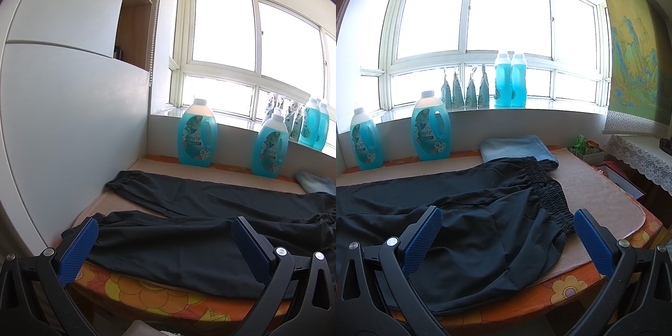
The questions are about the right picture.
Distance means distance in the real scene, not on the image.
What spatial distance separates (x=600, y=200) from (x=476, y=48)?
1438 millimetres

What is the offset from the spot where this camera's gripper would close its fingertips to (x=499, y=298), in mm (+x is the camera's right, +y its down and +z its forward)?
(-10, 161, 47)

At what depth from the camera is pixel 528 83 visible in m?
1.363

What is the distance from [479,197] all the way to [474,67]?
2.143 feet

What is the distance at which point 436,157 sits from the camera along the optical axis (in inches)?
23.98

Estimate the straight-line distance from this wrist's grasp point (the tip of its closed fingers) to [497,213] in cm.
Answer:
19.0

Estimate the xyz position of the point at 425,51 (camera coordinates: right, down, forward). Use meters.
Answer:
(-0.677, -0.984, 0.975)

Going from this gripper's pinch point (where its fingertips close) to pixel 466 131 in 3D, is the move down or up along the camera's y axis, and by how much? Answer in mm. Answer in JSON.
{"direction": "up", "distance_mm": 189}

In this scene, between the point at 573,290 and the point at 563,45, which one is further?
the point at 563,45

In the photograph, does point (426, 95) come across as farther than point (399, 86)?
No

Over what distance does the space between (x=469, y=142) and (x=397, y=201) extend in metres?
0.410

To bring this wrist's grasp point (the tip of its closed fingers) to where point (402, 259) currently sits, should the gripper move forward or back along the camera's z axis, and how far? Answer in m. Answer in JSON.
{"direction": "back", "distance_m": 0.070}

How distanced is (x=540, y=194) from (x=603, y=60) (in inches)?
78.43

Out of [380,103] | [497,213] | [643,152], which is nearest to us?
[497,213]

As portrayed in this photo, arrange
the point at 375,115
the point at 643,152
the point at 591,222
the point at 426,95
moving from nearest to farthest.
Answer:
the point at 591,222, the point at 426,95, the point at 643,152, the point at 375,115

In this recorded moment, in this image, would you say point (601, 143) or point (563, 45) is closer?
point (601, 143)

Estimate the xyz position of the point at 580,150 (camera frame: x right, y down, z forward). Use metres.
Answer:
(0.397, -0.089, 0.761)

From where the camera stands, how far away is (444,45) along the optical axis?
996 millimetres

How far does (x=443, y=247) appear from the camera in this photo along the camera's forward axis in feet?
0.788

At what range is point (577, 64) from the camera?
4.417 ft

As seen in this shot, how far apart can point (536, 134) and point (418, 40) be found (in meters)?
1.313

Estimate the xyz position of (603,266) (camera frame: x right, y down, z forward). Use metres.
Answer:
(0.053, 0.053, 0.061)

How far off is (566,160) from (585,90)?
1.418 m

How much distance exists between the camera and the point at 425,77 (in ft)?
3.630

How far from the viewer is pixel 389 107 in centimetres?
107.3

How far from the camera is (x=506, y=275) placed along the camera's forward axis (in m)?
0.204

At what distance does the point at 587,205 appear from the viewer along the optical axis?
377mm
